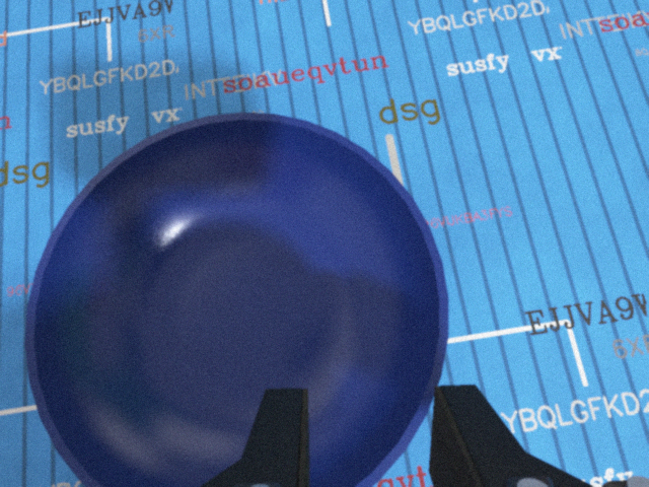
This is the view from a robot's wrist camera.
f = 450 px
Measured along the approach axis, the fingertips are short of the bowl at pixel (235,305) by 3.4 in.
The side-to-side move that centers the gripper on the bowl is 1.7 in to the left.
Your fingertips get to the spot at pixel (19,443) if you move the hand 4.9 in to the left, 2.4 in down and 2.6 in forward.
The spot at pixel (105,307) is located 4.7 in from the end effector's fingertips.
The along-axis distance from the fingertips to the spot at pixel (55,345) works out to 2.4 in.
